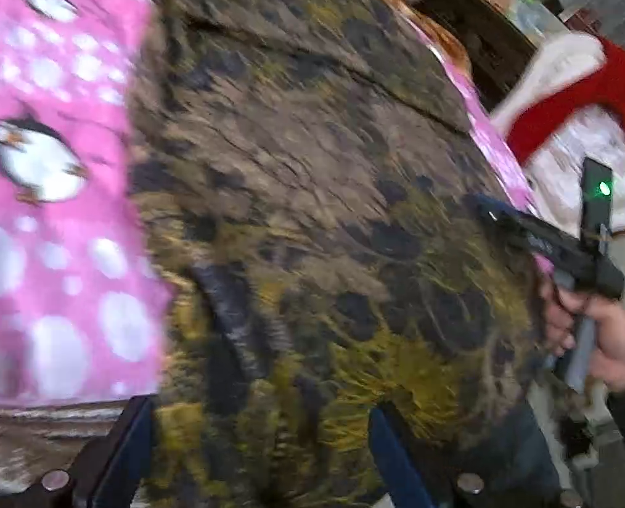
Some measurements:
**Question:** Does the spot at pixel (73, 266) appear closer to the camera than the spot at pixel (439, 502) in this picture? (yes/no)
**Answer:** No

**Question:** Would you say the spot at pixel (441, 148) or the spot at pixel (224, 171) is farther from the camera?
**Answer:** The spot at pixel (441, 148)

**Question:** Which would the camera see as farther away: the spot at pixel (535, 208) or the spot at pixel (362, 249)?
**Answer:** The spot at pixel (535, 208)

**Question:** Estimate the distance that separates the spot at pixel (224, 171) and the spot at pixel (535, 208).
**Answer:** 26.7 inches

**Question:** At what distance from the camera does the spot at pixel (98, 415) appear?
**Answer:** 3.9 inches

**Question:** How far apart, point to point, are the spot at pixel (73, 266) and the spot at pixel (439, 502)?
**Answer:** 4.7 inches

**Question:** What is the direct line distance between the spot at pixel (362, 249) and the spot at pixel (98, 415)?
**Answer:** 5.8 inches

